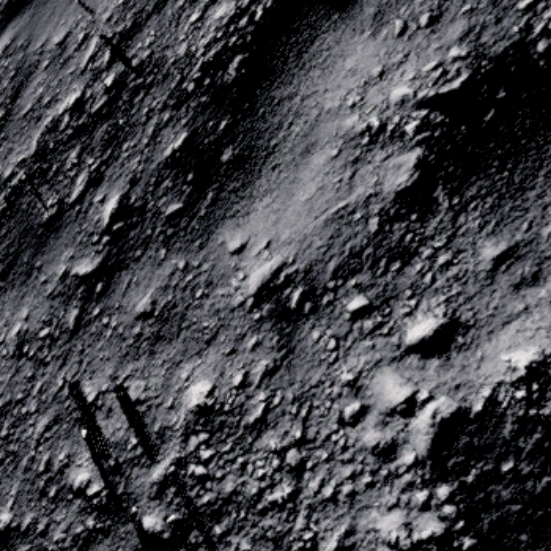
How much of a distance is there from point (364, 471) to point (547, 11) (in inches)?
45.9

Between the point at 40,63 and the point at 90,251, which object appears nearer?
the point at 90,251

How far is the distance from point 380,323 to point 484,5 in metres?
0.90

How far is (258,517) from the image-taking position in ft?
3.59

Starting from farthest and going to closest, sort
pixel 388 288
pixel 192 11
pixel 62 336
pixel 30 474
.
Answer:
pixel 192 11
pixel 62 336
pixel 30 474
pixel 388 288

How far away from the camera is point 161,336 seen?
1.60 metres

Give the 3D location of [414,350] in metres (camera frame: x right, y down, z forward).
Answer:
(0.30, 0.17, 1.06)

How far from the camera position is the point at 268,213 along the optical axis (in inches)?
61.4

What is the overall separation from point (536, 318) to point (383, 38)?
1027 millimetres

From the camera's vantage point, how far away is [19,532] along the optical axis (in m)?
1.58

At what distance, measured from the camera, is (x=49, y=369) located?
74.8 inches

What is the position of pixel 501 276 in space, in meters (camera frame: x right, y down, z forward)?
(0.47, 0.01, 1.03)

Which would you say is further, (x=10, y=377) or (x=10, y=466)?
(x=10, y=377)

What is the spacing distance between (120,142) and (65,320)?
834mm

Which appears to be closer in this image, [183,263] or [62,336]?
[183,263]

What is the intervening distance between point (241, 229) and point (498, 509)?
3.52ft

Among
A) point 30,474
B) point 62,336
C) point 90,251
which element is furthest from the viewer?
point 90,251

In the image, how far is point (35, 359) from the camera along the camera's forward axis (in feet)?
6.52

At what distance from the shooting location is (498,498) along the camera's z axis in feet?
2.72

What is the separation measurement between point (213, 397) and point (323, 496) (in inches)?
17.6

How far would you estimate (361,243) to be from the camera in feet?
4.24

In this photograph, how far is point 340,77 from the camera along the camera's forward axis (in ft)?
5.38

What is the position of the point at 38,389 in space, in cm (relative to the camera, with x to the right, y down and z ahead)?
(-88, 44, 188)
